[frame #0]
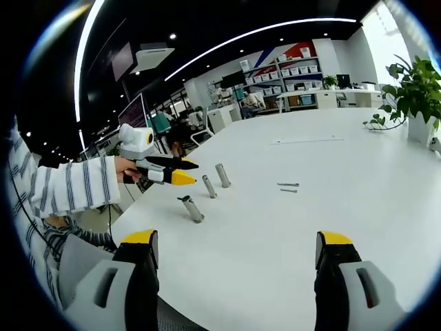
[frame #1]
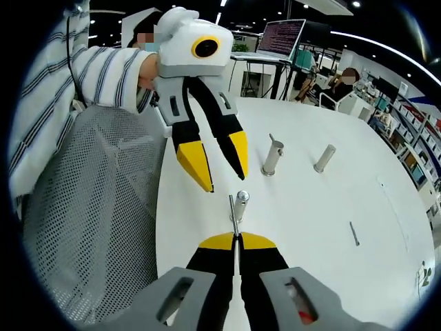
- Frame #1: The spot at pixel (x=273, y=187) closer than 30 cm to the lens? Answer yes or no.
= yes
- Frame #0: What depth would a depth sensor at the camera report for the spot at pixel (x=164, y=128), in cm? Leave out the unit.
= 176.1
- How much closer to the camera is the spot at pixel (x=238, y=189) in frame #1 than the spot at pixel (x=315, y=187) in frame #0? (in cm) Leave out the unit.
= 4.4
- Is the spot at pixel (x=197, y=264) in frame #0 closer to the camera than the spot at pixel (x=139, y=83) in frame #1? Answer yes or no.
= no
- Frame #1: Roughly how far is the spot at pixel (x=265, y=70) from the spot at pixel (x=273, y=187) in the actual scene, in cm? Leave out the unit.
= 196.2
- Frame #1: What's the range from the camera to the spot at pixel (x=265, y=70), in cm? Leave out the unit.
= 159.6
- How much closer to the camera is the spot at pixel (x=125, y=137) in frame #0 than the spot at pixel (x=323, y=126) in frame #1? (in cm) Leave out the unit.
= 19.4
